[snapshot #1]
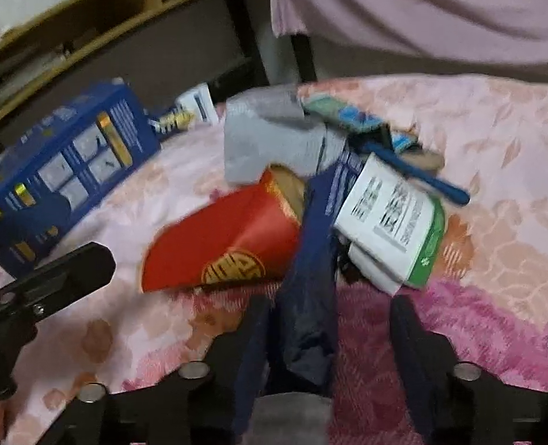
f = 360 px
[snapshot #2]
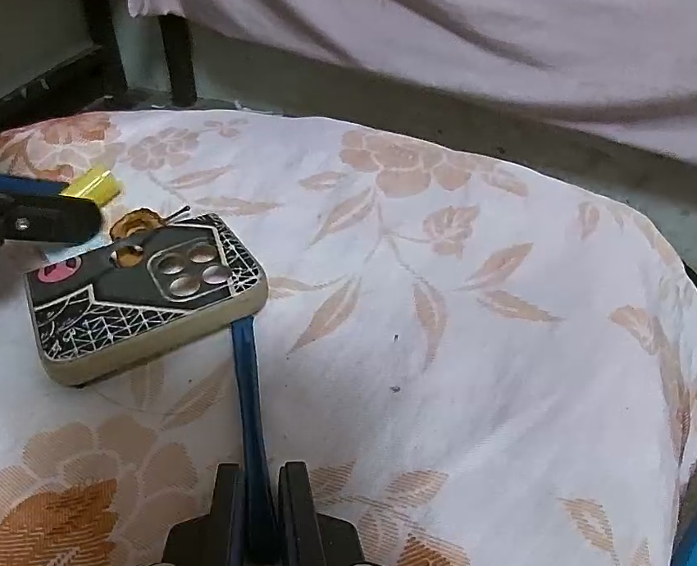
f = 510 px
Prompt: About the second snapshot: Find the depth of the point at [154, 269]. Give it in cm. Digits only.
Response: 15.3

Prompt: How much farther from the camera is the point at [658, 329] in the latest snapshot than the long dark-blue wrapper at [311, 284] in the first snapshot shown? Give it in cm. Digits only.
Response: 5.0

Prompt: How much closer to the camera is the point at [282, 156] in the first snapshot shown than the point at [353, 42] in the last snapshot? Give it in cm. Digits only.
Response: 65.2

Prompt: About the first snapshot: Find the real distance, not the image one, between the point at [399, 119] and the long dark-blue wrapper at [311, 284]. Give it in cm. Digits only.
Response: 18.9

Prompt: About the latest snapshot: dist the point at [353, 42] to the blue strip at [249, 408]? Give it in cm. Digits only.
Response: 86.5

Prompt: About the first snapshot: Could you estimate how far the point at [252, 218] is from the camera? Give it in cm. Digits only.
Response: 13.6

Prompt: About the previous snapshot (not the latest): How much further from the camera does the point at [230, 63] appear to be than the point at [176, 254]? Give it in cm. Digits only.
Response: 123.6

